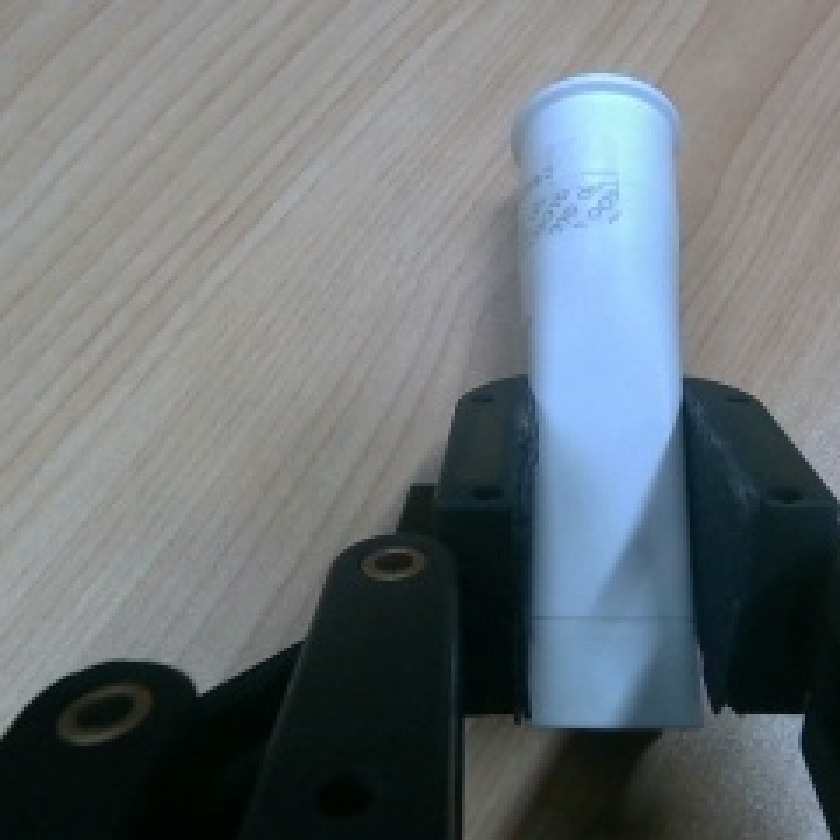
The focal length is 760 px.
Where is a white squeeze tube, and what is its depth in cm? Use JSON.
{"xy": [610, 666], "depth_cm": 8.2}
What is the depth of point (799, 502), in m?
0.07
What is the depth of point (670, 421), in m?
0.09
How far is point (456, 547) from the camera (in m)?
0.08
